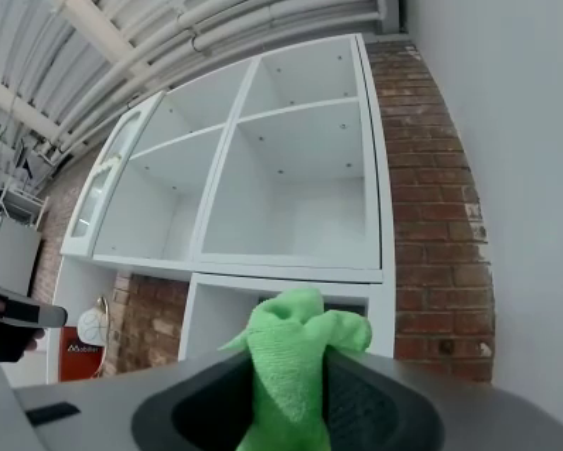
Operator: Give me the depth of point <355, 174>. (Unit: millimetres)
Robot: 552 millimetres
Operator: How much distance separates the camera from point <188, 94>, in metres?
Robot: 0.713 metres
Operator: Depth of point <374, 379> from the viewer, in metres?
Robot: 0.064 metres
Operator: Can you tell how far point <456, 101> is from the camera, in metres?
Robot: 0.550 metres
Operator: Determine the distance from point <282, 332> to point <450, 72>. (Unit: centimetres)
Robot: 94.6 centimetres
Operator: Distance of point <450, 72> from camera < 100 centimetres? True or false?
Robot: true
